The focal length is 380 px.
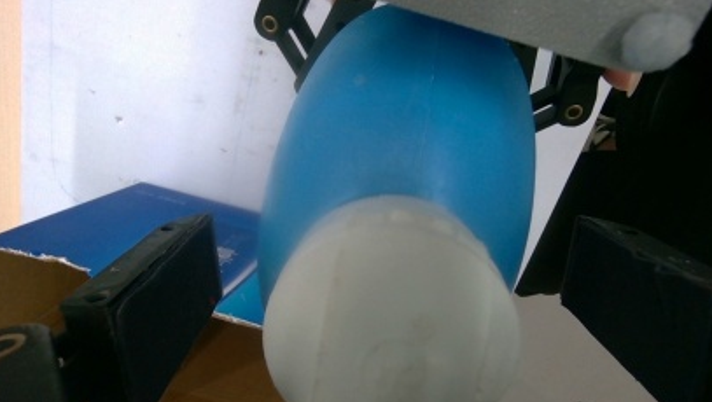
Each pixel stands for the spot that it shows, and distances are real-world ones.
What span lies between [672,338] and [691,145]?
1.719 ft

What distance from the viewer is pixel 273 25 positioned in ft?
0.558

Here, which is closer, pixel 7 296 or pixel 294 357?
pixel 294 357

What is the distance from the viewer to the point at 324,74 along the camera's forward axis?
92 mm

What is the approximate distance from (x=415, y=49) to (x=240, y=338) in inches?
13.03

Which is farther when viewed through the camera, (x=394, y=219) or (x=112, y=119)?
(x=112, y=119)

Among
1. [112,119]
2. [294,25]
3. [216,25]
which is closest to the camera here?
[294,25]

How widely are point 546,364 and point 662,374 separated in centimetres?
122.3

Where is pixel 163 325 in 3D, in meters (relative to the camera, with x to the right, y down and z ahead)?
(-0.038, 0.025, 0.074)

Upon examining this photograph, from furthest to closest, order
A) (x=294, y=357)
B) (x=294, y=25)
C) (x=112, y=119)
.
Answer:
(x=112, y=119) → (x=294, y=25) → (x=294, y=357)

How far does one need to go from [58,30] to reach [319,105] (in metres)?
0.376

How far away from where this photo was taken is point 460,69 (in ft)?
0.280

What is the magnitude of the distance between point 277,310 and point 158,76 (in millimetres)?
344

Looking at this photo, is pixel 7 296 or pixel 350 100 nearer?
pixel 350 100

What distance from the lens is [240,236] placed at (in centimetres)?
31.0

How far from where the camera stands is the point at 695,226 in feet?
1.296

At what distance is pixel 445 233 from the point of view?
2.52 inches

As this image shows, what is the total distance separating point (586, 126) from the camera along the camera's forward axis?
330 millimetres

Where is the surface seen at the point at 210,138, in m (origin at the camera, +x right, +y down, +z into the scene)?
(-0.136, -0.058, 0.351)

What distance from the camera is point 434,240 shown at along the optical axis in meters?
0.063

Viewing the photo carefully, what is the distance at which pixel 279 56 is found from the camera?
0.326 metres

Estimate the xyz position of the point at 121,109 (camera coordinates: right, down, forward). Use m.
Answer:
(-0.219, -0.086, 0.348)

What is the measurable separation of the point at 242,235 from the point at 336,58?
24.7cm
